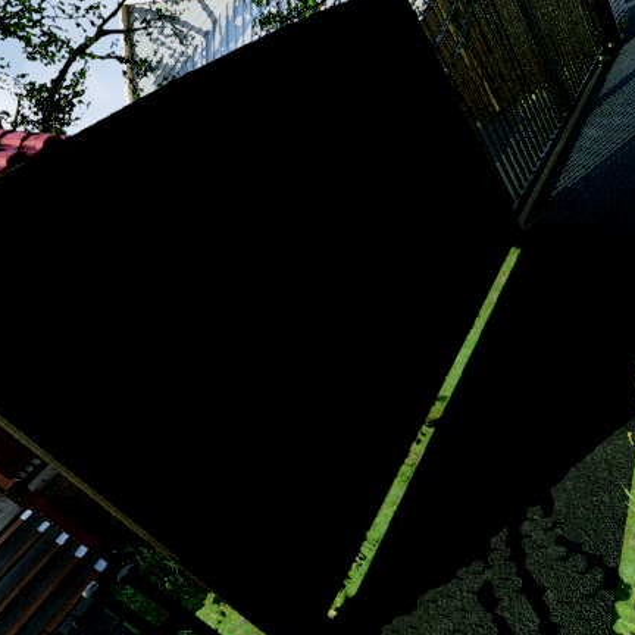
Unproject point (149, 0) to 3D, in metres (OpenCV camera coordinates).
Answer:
(-6.03, -11.38, 19.01)

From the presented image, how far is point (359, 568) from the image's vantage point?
8.30 ft

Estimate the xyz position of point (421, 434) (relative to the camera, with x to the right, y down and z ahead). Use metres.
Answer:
(0.72, 0.82, 3.12)

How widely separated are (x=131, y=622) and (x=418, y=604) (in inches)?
50.3

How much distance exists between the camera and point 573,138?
6.10 m

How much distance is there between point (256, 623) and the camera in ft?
6.77

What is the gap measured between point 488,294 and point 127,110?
3.16 m

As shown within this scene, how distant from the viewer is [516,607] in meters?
1.81

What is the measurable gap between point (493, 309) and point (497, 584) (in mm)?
2429

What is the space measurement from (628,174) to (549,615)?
4.17 m

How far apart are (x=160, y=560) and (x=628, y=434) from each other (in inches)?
138

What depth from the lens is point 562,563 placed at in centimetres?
185

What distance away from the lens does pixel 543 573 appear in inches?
73.3

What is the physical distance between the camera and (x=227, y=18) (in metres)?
17.6

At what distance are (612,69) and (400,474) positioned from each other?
7918 millimetres

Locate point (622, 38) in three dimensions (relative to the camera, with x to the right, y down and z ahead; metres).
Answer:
(5.62, -5.01, 8.84)

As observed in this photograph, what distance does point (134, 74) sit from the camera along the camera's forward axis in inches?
868

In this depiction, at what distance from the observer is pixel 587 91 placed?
24.4 ft
